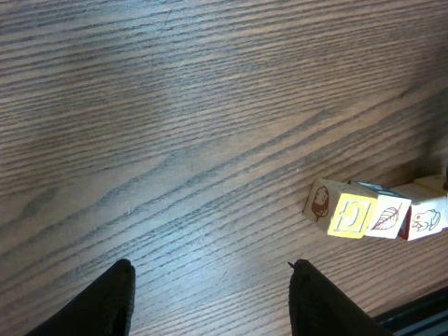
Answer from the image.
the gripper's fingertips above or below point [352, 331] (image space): Above.
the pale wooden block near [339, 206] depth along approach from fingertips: 0.09 metres.
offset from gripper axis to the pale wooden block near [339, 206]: Right by 0.08 metres and down by 0.03 metres.
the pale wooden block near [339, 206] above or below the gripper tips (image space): Above.
